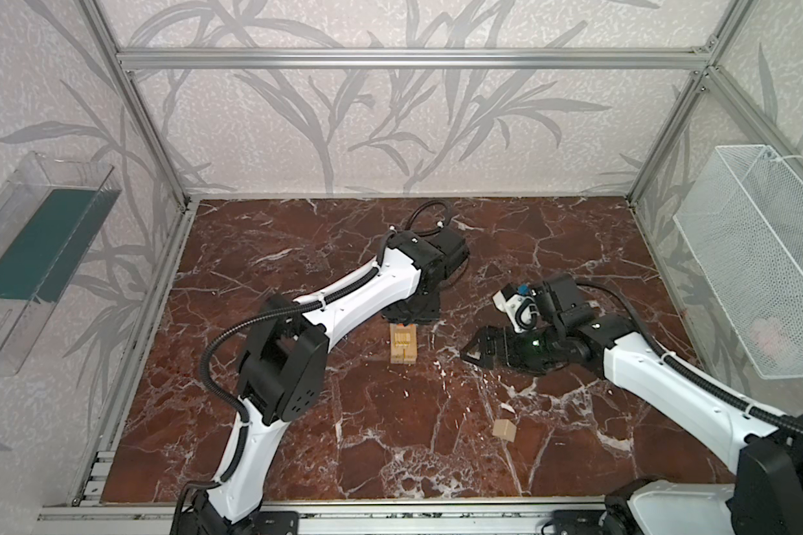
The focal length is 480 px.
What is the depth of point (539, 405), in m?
0.894
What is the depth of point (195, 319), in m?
1.016
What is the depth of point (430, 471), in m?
0.820
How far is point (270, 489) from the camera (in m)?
0.802
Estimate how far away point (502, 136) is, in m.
1.152
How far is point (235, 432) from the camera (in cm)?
59.6
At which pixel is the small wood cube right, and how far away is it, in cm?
(504, 428), 85.0 cm
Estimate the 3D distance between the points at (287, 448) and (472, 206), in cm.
71.4
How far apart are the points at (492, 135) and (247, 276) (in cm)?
66.7
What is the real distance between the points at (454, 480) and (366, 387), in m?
0.227
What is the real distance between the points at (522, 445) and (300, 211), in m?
0.739
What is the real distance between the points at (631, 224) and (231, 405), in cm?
104.1
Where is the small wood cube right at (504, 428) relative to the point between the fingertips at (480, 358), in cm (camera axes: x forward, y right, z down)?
0.7, 4.4, 12.7
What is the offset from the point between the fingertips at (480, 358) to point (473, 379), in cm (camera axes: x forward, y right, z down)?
8.4, 0.1, 6.1
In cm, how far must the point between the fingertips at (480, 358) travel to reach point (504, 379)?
12.1
